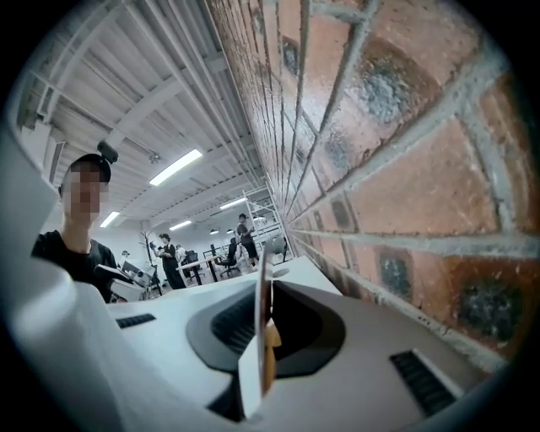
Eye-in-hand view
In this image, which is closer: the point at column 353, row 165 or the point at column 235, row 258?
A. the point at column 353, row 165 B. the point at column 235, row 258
A
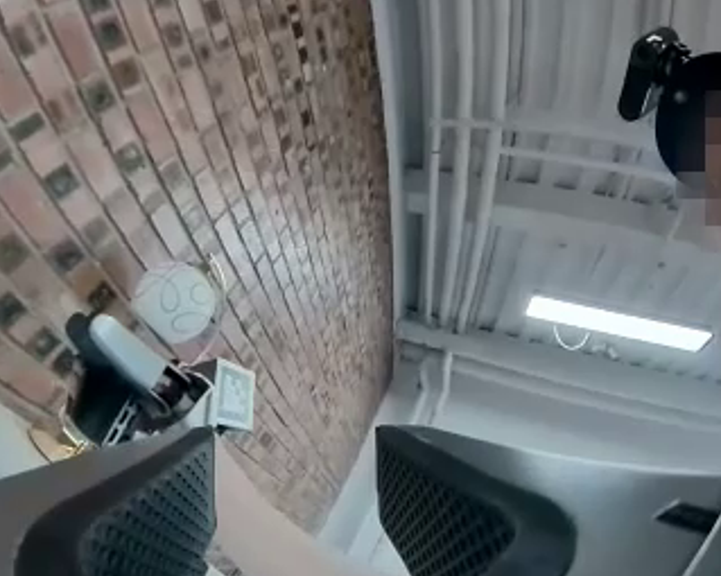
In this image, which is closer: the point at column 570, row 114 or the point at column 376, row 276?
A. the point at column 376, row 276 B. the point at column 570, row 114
B
